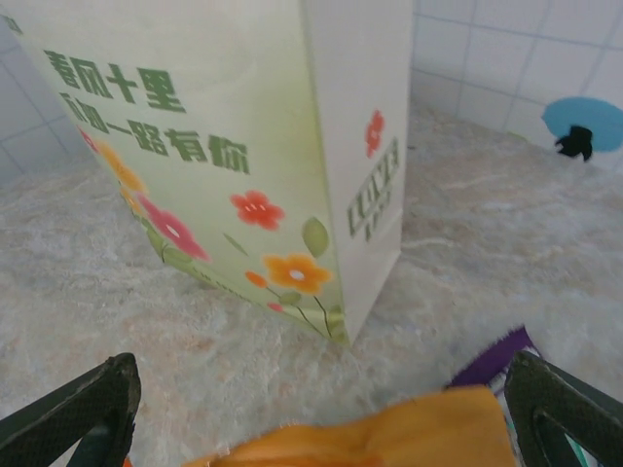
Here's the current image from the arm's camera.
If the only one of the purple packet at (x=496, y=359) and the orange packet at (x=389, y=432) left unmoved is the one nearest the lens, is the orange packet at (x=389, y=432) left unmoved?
Yes.
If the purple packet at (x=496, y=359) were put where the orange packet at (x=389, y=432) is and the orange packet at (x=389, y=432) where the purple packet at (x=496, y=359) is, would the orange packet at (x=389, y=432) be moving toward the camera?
No.
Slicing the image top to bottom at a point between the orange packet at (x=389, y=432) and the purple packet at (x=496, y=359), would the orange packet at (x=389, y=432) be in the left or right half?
Left.
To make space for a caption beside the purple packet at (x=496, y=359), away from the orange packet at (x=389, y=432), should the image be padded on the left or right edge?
Right.
